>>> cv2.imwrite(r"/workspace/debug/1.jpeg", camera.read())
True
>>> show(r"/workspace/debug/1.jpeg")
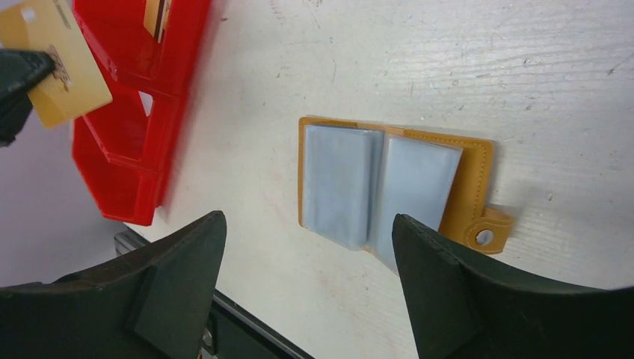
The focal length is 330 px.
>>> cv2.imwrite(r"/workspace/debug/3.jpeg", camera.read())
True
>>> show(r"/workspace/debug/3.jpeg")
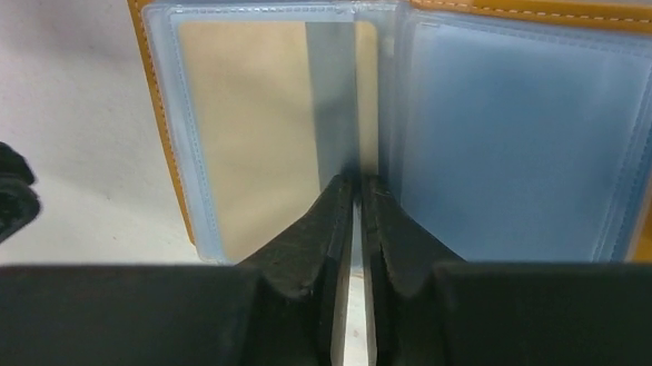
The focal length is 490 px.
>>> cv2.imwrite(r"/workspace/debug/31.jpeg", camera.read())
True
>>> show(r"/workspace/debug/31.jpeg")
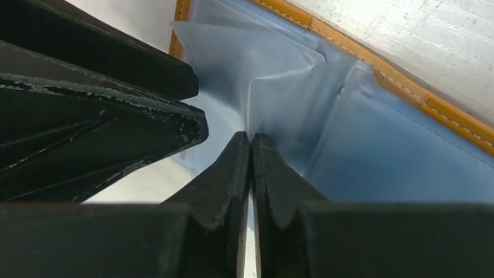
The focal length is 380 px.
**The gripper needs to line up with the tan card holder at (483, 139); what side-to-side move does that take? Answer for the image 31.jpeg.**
Measured sideways from the fingers, the position of the tan card holder at (483, 139) is 64mm right.

